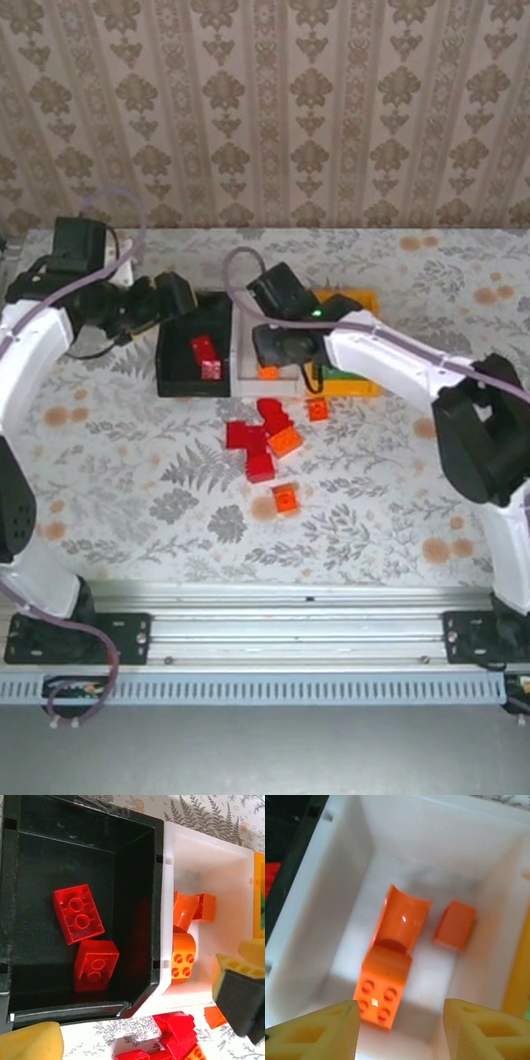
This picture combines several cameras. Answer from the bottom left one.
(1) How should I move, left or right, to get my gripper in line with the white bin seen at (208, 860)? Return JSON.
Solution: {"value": "right"}
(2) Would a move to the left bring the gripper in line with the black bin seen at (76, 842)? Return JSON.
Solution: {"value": true}
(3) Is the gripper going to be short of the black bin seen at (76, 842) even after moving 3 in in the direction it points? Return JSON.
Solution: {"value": true}
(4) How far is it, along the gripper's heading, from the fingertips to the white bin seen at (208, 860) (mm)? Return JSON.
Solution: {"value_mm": 240}
